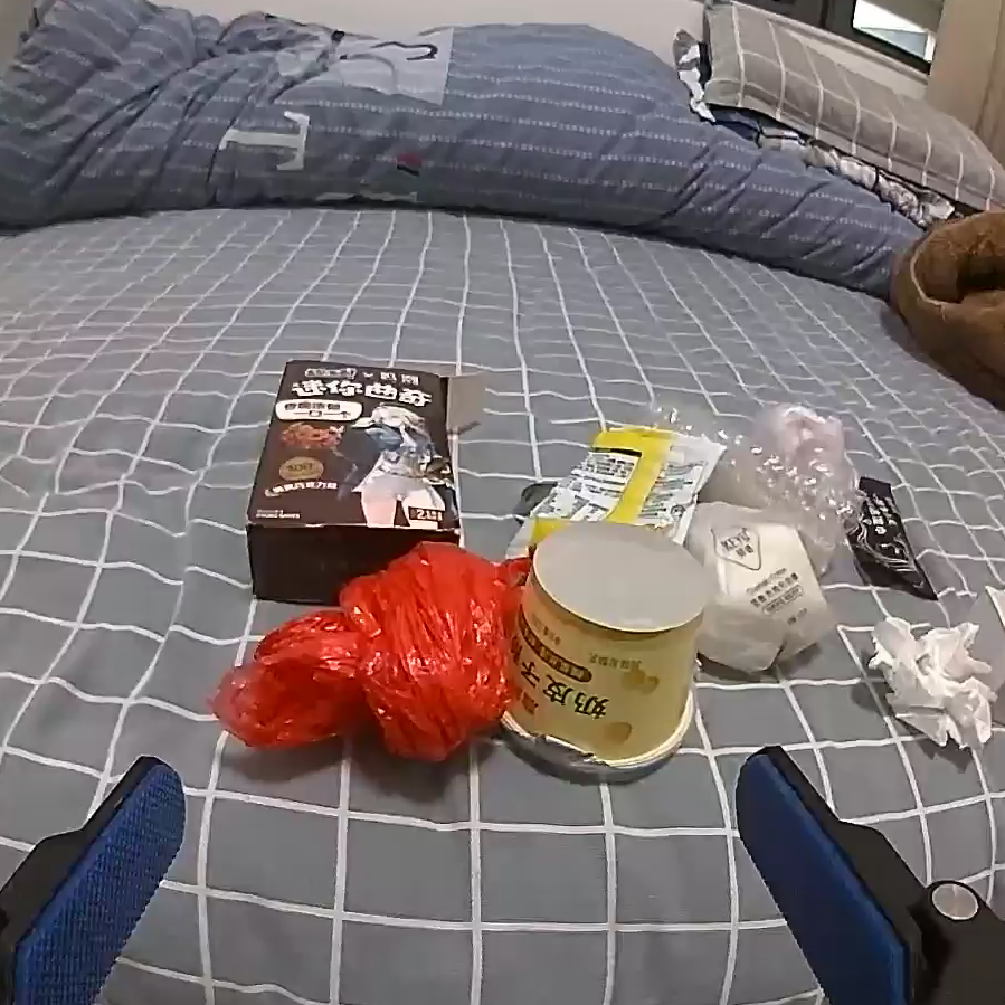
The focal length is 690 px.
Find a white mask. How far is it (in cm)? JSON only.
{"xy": [760, 582], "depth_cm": 28.9}
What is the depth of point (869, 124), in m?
0.78
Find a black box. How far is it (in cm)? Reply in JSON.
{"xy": [358, 476], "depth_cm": 30.1}
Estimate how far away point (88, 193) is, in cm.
77.6
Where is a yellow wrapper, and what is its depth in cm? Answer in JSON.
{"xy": [626, 482], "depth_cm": 35.6}
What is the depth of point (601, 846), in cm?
23.2
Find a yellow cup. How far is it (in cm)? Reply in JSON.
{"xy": [604, 655], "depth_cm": 22.4}
